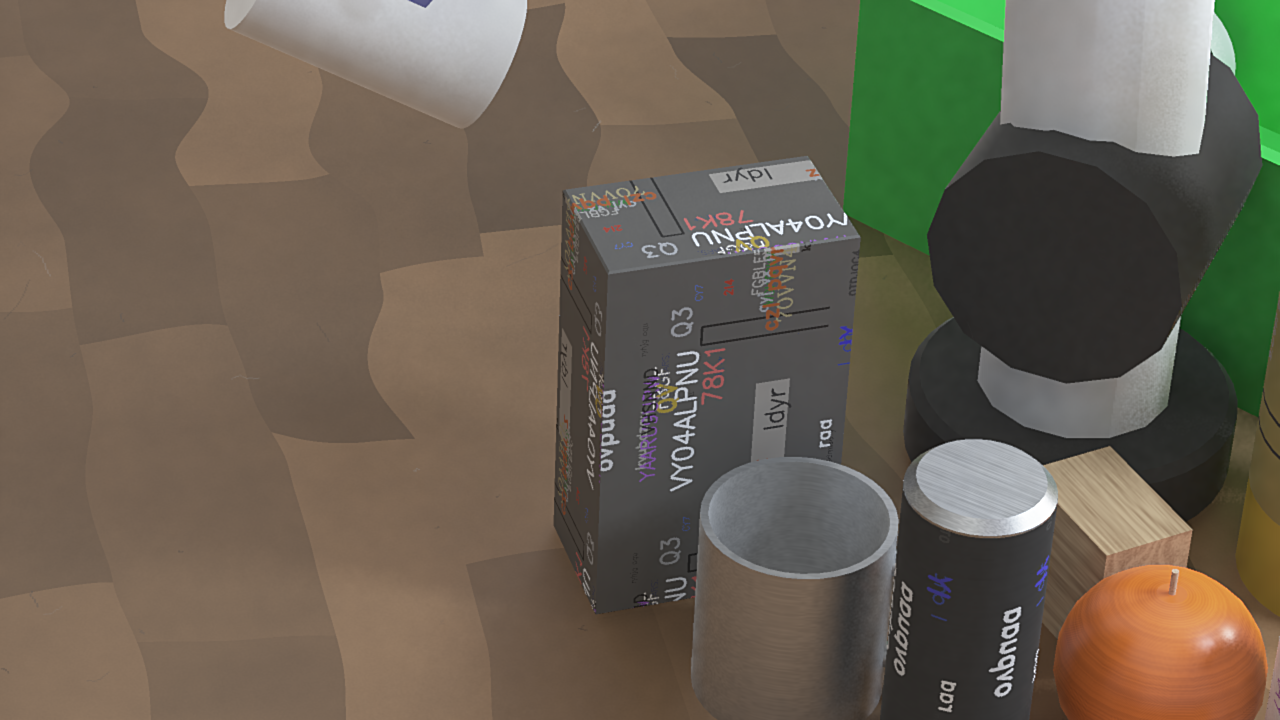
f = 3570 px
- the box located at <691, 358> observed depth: 4 feet.
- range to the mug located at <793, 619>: 4 feet.
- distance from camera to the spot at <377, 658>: 4 feet.
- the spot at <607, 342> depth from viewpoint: 4 feet.
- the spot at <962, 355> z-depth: 5 feet.
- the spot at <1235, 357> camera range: 5 feet.
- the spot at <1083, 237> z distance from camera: 4 feet.
